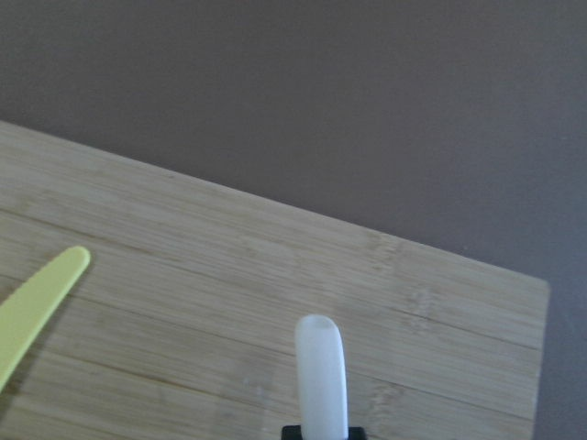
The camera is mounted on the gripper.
Measure the straight-line distance from the spot at pixel <482, 200> to the spot at pixel <215, 271>. Report lengths in cm. Return JSON.
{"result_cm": 14.9}
camera to the spot at pixel <482, 200> distance pls
Report lengths in cm. Return JSON.
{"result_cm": 23.2}
So how far away from us is the spot at pixel <275, 270> in this picture (cm)? Return JSON.
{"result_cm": 19.2}
